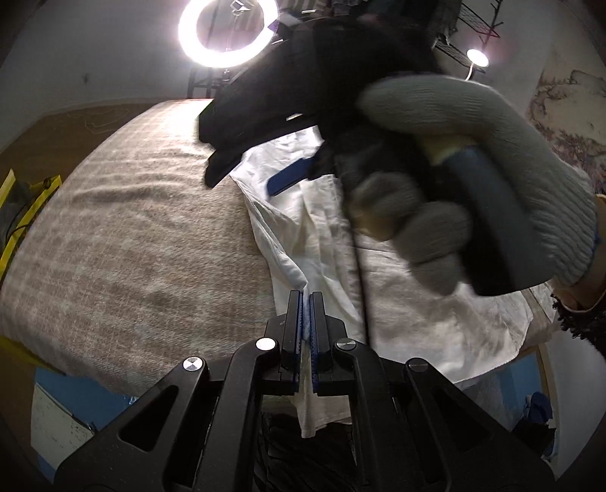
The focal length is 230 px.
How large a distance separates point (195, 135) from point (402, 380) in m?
0.431

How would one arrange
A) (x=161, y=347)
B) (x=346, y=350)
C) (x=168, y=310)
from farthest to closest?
(x=168, y=310)
(x=161, y=347)
(x=346, y=350)

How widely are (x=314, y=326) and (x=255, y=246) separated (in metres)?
0.129

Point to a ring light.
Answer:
(227, 32)

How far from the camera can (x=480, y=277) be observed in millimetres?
68

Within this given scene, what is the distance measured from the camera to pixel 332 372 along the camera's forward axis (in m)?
0.071

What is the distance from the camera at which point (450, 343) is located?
18.0 cm

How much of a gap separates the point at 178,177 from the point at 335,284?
23.0cm

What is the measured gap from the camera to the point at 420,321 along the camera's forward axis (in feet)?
0.646

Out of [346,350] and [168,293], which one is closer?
[346,350]

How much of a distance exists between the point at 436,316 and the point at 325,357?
182 mm

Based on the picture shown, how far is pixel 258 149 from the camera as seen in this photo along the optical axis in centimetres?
32.6

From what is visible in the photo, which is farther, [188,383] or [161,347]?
[161,347]

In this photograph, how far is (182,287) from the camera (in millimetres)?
170

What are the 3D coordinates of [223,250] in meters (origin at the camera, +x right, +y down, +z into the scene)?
(-0.072, 0.010, 0.200)

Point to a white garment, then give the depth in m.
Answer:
(322, 235), 0.232 m

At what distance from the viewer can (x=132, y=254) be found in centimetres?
17.6

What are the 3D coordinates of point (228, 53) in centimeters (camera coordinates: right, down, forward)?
(-18.7, -46.4, 42.0)

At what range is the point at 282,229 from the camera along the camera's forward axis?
21.5cm

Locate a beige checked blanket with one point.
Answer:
(132,235)
